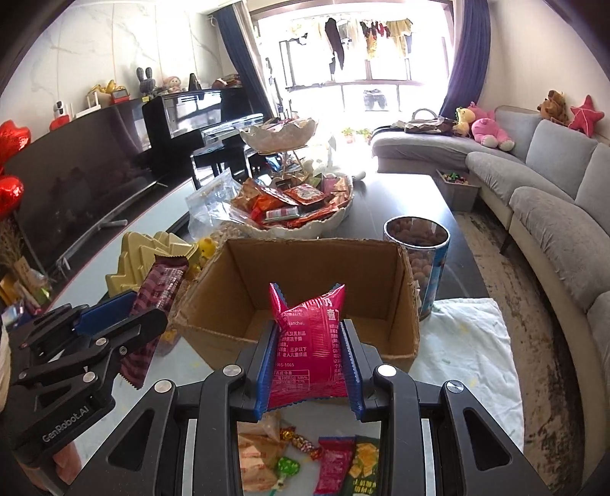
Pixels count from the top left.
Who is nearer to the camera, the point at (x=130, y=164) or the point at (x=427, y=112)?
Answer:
point at (x=130, y=164)
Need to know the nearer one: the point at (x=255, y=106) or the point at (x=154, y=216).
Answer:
point at (x=154, y=216)
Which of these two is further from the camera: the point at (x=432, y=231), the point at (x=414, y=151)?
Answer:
point at (x=414, y=151)
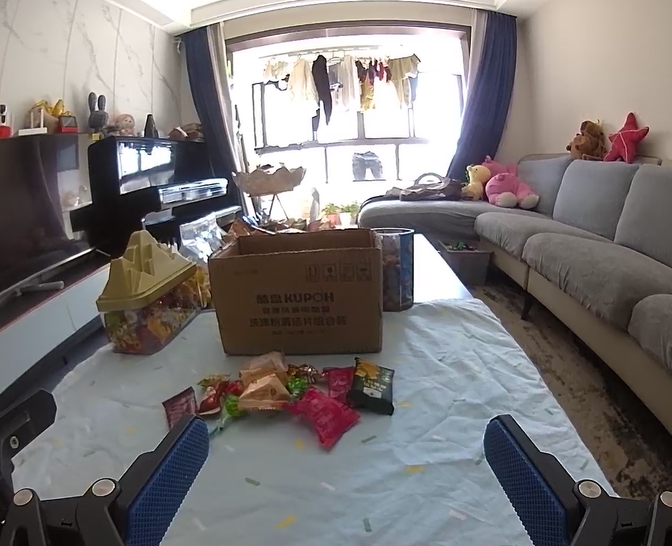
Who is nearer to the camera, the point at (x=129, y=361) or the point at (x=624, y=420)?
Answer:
point at (x=129, y=361)
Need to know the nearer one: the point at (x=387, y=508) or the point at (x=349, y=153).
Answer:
point at (x=387, y=508)
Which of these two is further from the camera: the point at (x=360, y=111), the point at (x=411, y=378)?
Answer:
point at (x=360, y=111)
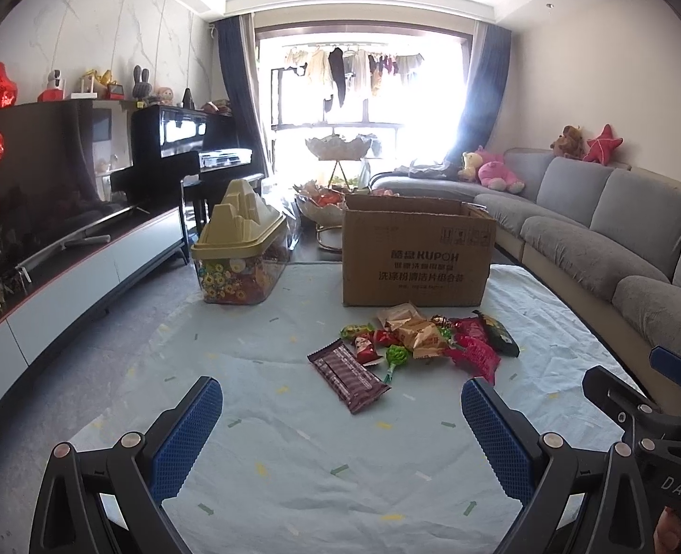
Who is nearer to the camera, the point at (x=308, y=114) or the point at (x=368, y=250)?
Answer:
point at (x=368, y=250)
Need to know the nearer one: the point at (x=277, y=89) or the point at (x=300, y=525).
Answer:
point at (x=300, y=525)
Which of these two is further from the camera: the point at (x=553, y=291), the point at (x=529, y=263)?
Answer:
point at (x=529, y=263)
